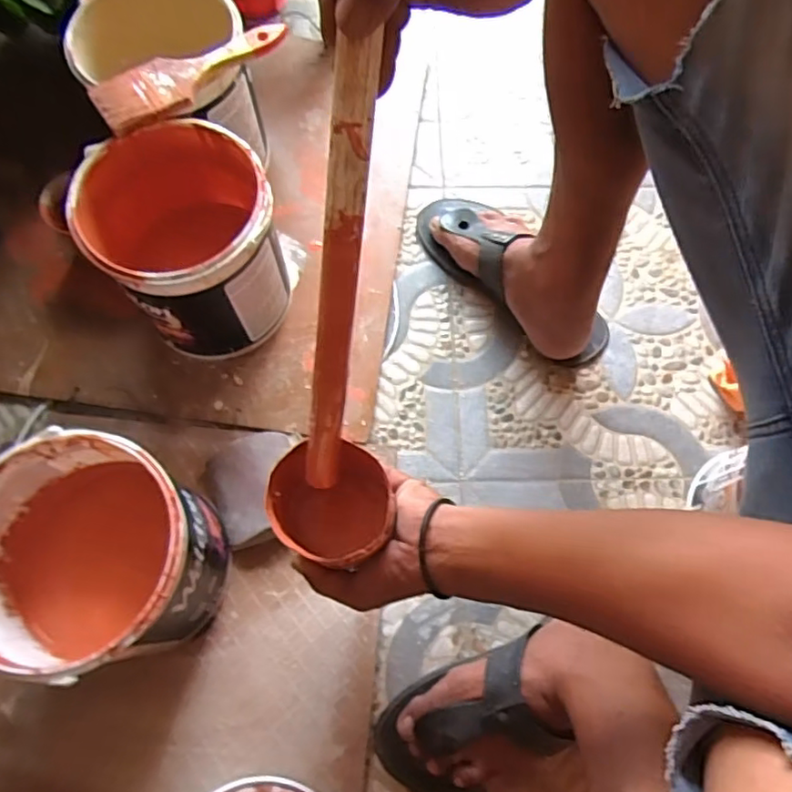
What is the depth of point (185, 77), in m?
0.58
